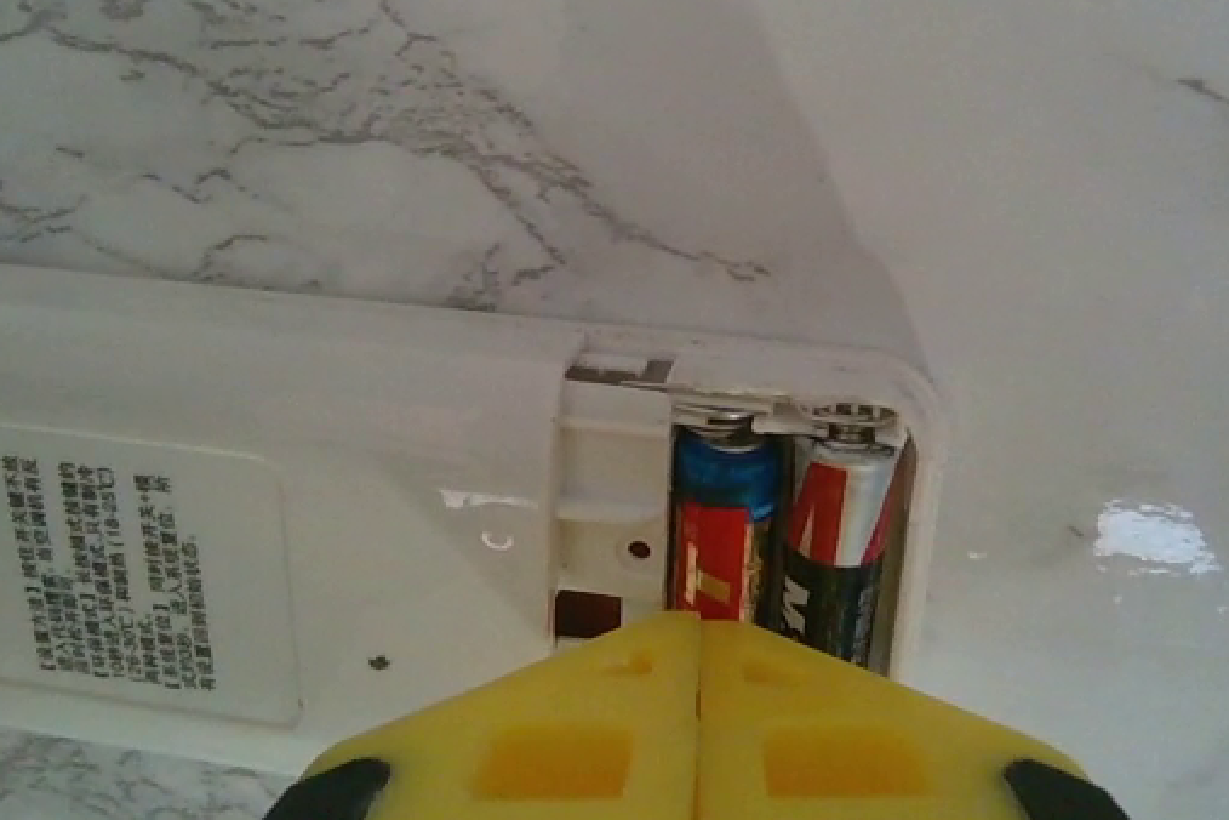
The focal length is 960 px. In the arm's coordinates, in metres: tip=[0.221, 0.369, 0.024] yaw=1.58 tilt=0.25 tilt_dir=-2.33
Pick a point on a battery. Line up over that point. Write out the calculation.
Battery: pixel (726, 464)
Going straight down, the gripper lands at: (724, 591)
Gap right in the image ≈ 0.002 m
Gap up in the image ≈ 0.021 m
Image right, in the arm's axes = (cos(yaw), sin(yaw)) = (cos(1.58), sin(1.58)) = (-0.009, 1.000)
Image up, in the arm's axes = (-sin(yaw), cos(yaw)) = (-1.000, -0.009)
Move = gap right * image right + gap up * image up = 0.002 * (-0.009, 1.000) + 0.021 * (-1.000, -0.009) = (-0.021, 0.002) m
Goal = tip + move = (0.221, 0.369) + (-0.021, 0.002) = (0.200, 0.371) m
Length of the move = sqrt((-0.021)^2 + 0.002^2) = 0.021 m
Lined up before the move (within 0.02 m)? 0.021 >= 0.02, so no
